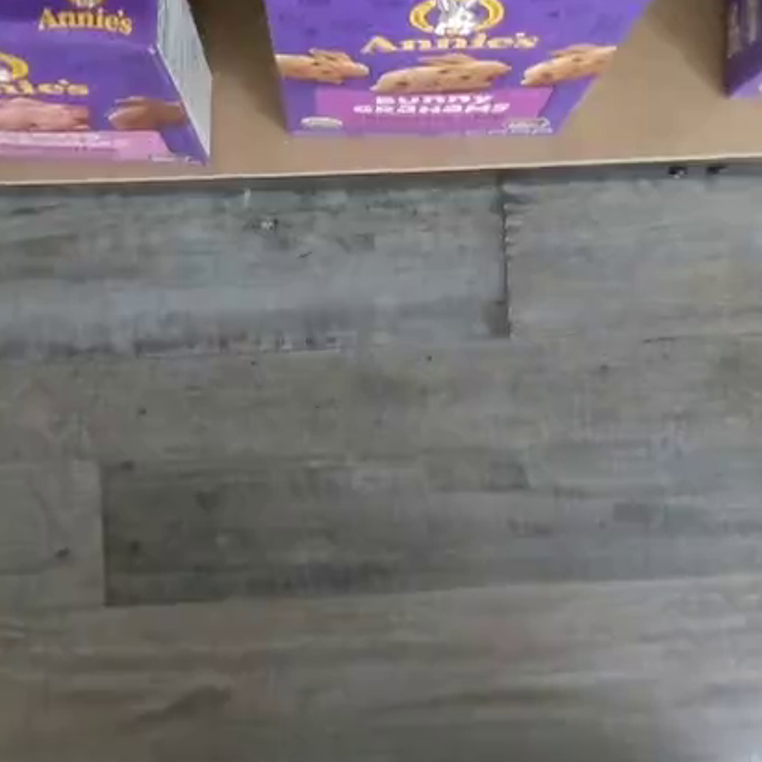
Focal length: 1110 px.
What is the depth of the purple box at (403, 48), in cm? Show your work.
Physical size ≈ 13.5 cm
Edges: (275, 48), (616, 48)
Apparent size = 616 - 275 = 341 px
Distance from the camera = focal length * physical size / apparent size = 1110 * 13.5 / 341 = 43.9 cm
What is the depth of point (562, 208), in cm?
64.5
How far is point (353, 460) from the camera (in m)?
0.644
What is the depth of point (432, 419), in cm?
64.4
